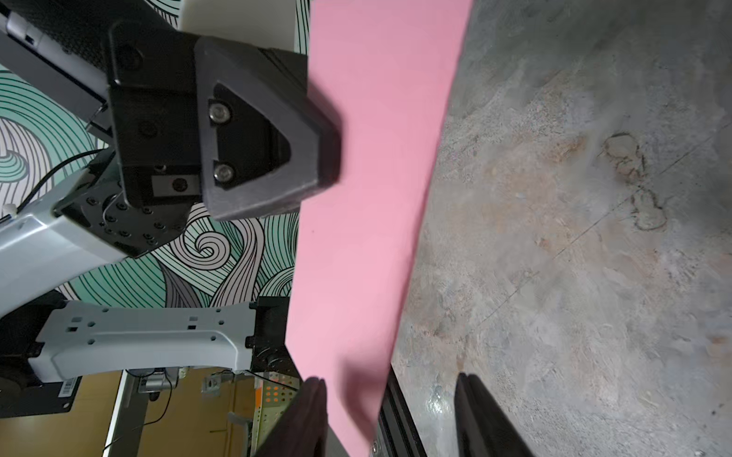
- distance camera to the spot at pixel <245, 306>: 42.7cm
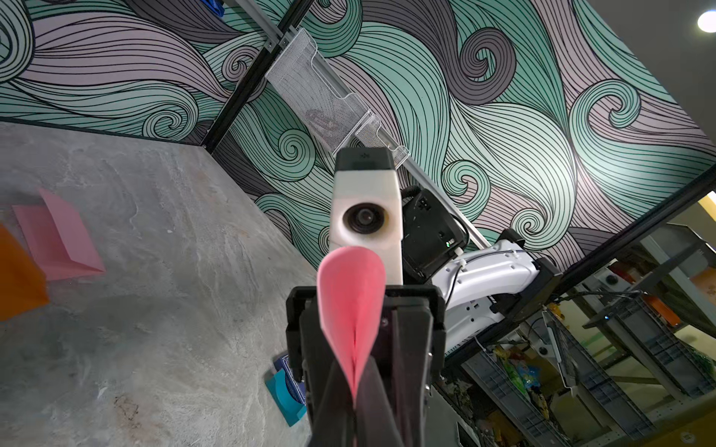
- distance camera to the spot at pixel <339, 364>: 8.2cm
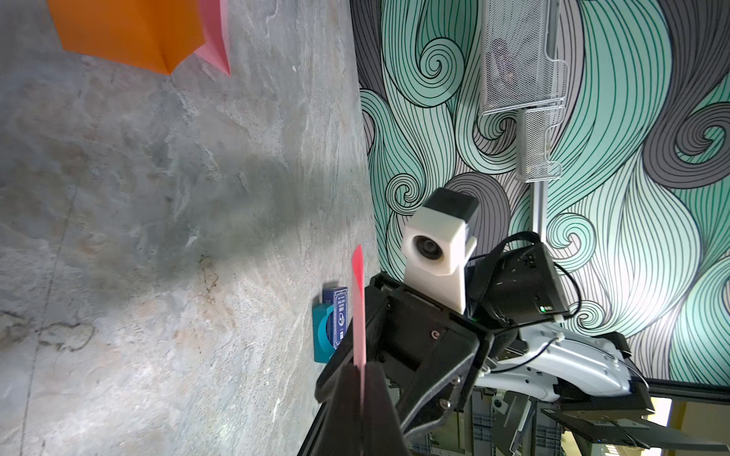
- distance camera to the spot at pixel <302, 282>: 35.7cm
